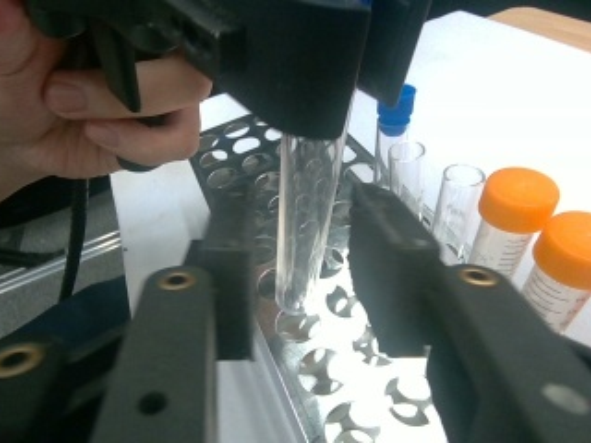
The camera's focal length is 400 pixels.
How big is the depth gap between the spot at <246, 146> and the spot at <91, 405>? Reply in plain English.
The spot at <246, 146> is 8.1 inches farther back.
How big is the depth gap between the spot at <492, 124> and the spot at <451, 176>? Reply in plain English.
The spot at <492, 124> is 8.2 inches farther back.
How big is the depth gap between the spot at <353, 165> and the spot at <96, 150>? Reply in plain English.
The spot at <353, 165> is 2.2 inches farther back.
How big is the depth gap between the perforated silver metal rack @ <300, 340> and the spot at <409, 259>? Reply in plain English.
The perforated silver metal rack @ <300, 340> is 3.3 inches farther back.
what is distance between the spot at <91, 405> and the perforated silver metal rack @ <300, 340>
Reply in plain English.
4.2 inches
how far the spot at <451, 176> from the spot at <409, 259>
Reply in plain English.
approx 3.6 inches
